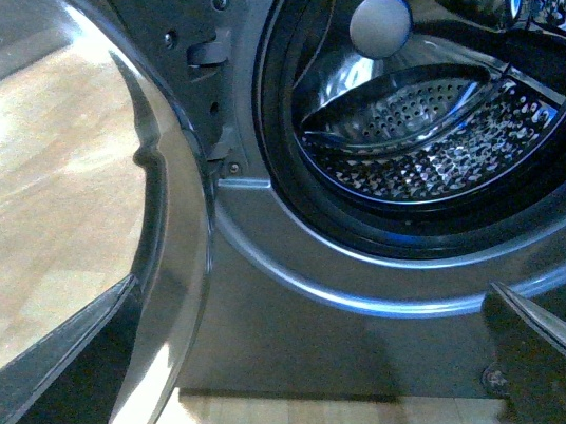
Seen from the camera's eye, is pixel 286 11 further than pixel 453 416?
No

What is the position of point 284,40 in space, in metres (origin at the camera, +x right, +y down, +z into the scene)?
(0.001, -0.142, 0.350)

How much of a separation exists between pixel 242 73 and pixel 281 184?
0.122 meters

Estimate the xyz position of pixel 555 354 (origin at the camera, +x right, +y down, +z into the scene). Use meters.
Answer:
(0.050, 0.026, 0.077)

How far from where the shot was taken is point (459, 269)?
50.4cm

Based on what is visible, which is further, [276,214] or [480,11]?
[480,11]

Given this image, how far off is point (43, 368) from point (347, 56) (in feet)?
2.716

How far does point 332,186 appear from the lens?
0.506 metres

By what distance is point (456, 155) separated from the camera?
0.702 m

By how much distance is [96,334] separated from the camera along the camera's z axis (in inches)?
2.99

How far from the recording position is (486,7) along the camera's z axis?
29.98 inches

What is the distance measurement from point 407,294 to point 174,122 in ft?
1.389

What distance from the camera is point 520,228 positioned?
48.6 cm

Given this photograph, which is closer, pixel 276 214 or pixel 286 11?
pixel 286 11

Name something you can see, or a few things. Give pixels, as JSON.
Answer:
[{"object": "open door", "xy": [159, 274]}]

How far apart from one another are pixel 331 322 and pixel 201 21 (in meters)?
0.391

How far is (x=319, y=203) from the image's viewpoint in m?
0.463

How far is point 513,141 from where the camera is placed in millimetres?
593
